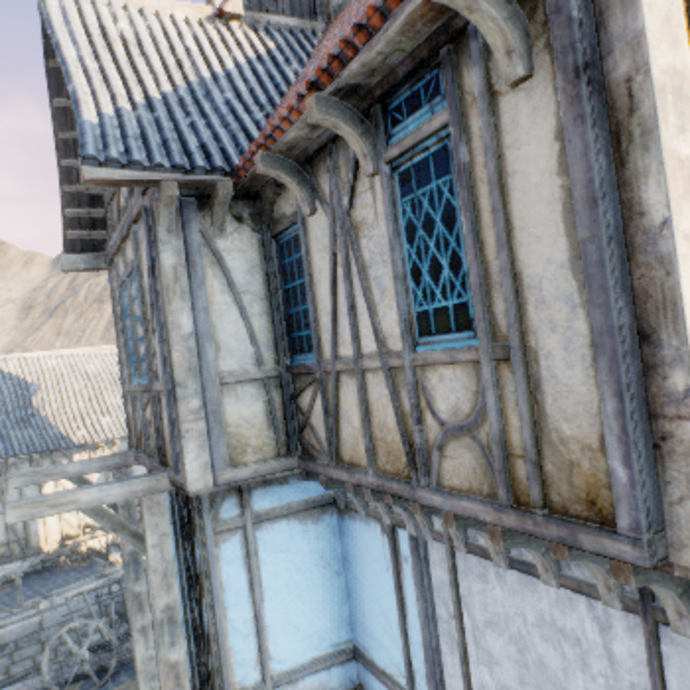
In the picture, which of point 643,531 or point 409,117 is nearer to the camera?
point 643,531

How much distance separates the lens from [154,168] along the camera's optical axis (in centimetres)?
579

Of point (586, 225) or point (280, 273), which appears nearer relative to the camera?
point (586, 225)

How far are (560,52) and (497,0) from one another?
0.43 meters

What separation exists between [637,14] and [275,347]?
15.4 feet

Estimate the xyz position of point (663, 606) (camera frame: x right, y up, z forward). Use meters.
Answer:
(1.79, -1.46, 3.47)

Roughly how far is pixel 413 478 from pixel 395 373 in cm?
77

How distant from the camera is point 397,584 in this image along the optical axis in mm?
6221

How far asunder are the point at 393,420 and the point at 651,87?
2908mm

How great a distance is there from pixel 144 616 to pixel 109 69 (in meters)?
7.12

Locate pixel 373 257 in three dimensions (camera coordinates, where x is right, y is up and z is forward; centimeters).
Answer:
(23, 68, 480)

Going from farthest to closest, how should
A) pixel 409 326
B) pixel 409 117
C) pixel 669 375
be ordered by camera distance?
pixel 409 326
pixel 409 117
pixel 669 375

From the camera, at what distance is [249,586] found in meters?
6.97

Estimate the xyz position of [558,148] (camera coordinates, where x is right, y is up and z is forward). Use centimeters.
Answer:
(105, 97, 303)

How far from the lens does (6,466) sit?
1878cm

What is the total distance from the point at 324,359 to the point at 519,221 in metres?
2.86

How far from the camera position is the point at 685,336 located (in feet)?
8.64

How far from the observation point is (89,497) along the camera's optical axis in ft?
21.2

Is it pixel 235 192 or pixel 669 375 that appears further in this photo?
pixel 235 192

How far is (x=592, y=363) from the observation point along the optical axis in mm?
2996

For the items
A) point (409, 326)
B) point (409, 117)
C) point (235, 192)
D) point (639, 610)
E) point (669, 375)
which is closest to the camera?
point (669, 375)

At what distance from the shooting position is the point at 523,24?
10.2 feet

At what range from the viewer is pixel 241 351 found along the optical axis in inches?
255
